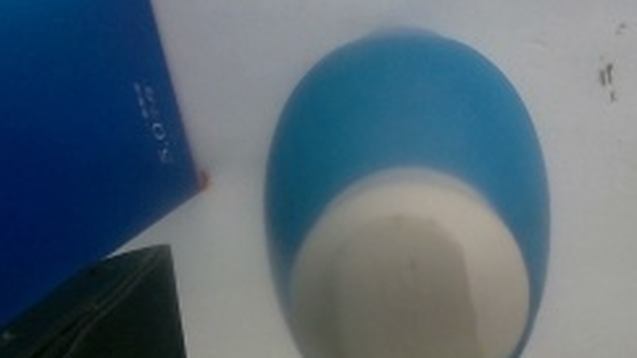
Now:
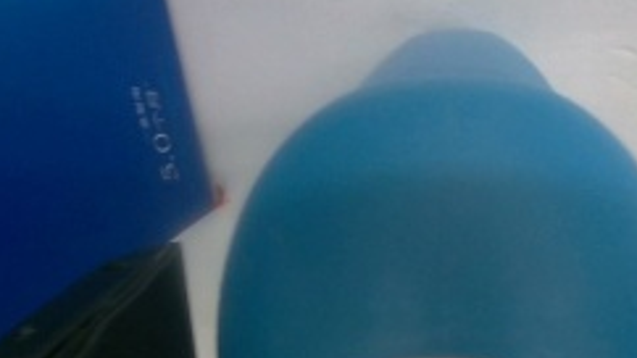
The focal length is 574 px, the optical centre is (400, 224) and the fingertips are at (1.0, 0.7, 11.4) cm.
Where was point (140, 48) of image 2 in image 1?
[137, 52]
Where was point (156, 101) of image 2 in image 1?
[152, 96]
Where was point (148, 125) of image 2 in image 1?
[147, 115]
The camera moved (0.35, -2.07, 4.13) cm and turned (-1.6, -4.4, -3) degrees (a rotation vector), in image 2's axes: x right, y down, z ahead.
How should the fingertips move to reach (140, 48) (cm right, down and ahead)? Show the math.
Same point in image 1: (137, 52)
Lens distortion: small
Without the rotation = (137, 52) rotated by (1.6, 4.4, 3) degrees = (196, 28)
Disparity in x = 196 - 140 = 56 px
Pixels from centre = 196 - 400 = -204 px
Depth = (focal length * move right - pixels from centre * move ahead) / disparity = (574 * 0.35 - (-204) * 4.13) / 56 = (200.9 - (-842.52)) / 56 = 1043.42 / 56 = 18.6 cm
Right of the camera = (x - centre x) * depth / focal length = (140 - 400) * 18.6 / 574 = -8.4 cm
Down from the camera = (y - centre y) * depth / focal length = (48 - 224) * 18.6 / 574 = -5.7 cm
From the fingertips = (right, down, depth) - fingertips = (-8.4, -5.7, 18.6) - (1.0, 0.7, 11.4) = (-9.4, -6.4, 7.2) cm
Would closing now pinch that exact spot? no
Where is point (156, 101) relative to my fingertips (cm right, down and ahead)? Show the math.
Same point in image 1: (152, 96)
Lens distortion: small
Without the rotation = (152, 96) rotated by (1.6, 4.4, 3) degrees = (208, 72)
Disparity in x = 208 - 156 = 52 px
Pixels from centre = 208 - 400 = -192 px
Depth = (focal length * move right - pixels from centre * move ahead) / disparity = (574 * 0.35 - (-192) * 4.13) / 52 = (200.9 - (-792.96)) / 52 = 993.86 / 52 = 19.1 cm
Right of the camera = (x - centre x) * depth / focal length = (156 - 400) * 19.1 / 574 = -8.1 cm
Down from the camera = (y - centre y) * depth / focal length = (101 - 224) * 19.1 / 574 = -4.1 cm
From the fingertips = (right, down, depth) - fingertips = (-8.1, -4.1, 19.1) - (1.0, 0.7, 11.4) = (-9.1, -4.8, 7.7) cm
Would closing now pinch that exact spot? no
